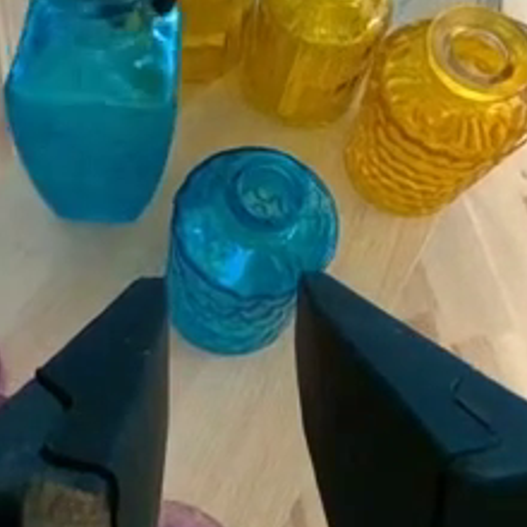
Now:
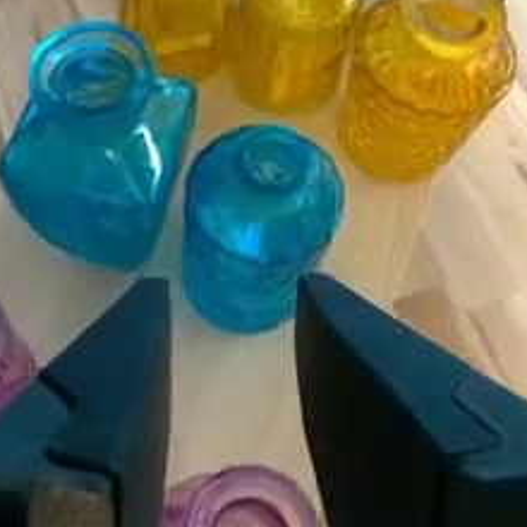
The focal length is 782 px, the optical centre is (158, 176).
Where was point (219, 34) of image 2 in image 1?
[233, 36]
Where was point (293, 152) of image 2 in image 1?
[290, 184]
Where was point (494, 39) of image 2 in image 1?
[520, 87]
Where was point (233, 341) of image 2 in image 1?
[211, 360]
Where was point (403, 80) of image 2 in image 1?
[417, 116]
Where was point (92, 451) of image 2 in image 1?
on the gripper
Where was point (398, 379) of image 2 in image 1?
on the gripper
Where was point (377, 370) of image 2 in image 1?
on the gripper
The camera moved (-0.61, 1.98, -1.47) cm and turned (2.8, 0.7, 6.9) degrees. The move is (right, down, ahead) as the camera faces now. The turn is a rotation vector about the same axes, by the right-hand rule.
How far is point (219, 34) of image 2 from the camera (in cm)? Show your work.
Match in image 1: (233, 36)
Lens distortion: small
Without the rotation = (233, 36) rotated by (-2.8, -0.7, -6.9) degrees = (208, 68)
Disparity in y = 68 − 34 = 34 px
Pixels from centre = 68 − 176 = -108 px
Depth = (focal length × move down − pixels from centre × move ahead) ÷ disparity = (782 × 1.98 − (-108) × (-1.47)) ÷ 34 = (1548.36 − 158.76) ÷ 34 = 1389.6 ÷ 34 = 40.9 cm
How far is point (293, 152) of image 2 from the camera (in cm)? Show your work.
Match in image 1: (290, 184)
Lens distortion: small
Without the rotation = (290, 184) rotated by (-2.8, -0.7, -6.9) degrees = (283, 207)
Disparity in y = 207 − 152 = 55 px
Pixels from centre = 207 − 176 = 31 px
Depth = (focal length × move down − pixels from centre × move ahead) ÷ disparity = (782 × 1.98 − 31 × (-1.47)) ÷ 55 = (1548.36 − (-45.57)) ÷ 55 = 1593.93 ÷ 55 = 29.0 cm
